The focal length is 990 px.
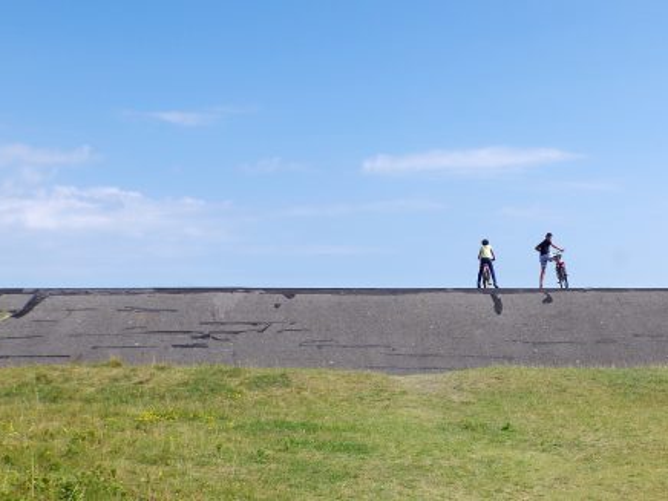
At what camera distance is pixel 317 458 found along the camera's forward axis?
1320cm

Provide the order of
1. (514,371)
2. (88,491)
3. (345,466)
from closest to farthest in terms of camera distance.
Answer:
(88,491) < (345,466) < (514,371)

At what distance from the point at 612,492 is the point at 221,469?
4717 mm

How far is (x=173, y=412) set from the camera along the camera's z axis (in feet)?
53.6

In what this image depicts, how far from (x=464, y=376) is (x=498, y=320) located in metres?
5.30

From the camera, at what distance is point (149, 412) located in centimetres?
1628

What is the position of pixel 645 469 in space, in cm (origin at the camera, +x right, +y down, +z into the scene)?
(411, 290, 1280)

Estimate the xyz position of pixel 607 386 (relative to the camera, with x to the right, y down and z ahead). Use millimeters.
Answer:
(5407, 2707, 19274)

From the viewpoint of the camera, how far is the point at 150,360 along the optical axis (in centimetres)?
2387

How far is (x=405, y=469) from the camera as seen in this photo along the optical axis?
12.6 meters

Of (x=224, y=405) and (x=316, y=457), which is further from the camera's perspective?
(x=224, y=405)

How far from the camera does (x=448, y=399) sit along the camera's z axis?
18.7 metres

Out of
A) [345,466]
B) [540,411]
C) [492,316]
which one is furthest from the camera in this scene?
[492,316]

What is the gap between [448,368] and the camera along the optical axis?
22896 mm

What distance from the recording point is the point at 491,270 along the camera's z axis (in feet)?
100

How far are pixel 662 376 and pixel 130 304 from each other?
1439 cm

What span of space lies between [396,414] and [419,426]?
1.29 meters

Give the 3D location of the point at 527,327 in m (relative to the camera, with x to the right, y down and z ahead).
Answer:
(5.02, 1.99, 25.44)

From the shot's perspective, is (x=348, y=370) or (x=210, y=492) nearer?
(x=210, y=492)

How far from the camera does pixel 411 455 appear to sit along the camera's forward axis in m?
13.5

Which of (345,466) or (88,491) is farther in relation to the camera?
(345,466)

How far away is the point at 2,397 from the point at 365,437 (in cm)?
754

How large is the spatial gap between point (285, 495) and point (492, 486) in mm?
2553
